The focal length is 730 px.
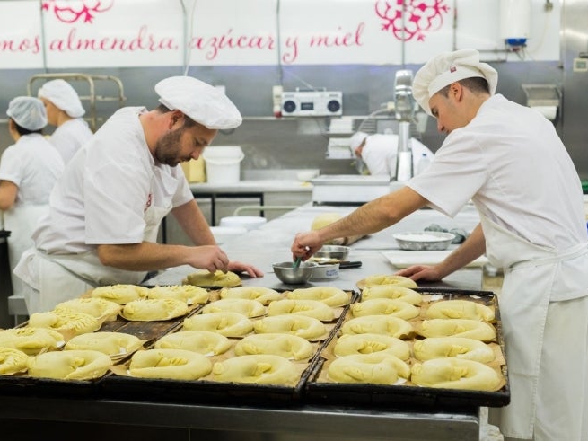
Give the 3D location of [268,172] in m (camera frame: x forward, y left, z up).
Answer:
(7.30, 0.25, 0.48)

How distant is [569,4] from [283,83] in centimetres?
284

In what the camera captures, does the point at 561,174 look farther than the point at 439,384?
Yes

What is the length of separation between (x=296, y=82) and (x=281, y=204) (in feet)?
4.47

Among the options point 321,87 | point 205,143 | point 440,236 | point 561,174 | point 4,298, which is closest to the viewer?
point 561,174

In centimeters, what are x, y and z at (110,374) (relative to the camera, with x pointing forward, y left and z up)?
(156, 39, -33)

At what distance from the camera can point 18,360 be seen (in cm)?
160

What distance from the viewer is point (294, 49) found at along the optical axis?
23.0 ft

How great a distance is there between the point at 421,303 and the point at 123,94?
18.4 feet

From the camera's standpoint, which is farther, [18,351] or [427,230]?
[427,230]

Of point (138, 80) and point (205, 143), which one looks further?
point (138, 80)

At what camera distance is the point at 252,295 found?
2306mm

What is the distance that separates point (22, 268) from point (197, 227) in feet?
2.43

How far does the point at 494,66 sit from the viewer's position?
698 cm

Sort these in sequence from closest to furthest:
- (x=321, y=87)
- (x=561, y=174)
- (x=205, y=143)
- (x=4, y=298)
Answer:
(x=561, y=174) → (x=205, y=143) → (x=4, y=298) → (x=321, y=87)

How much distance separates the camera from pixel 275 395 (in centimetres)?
145

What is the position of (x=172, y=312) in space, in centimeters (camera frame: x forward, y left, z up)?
(209, 35, -26)

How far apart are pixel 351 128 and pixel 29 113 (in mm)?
3170

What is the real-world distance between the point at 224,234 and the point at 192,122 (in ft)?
5.52

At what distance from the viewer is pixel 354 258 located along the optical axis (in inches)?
124

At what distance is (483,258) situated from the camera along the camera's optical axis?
3.01 m

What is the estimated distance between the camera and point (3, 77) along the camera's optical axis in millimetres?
7381

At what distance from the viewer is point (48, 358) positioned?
1.60 metres
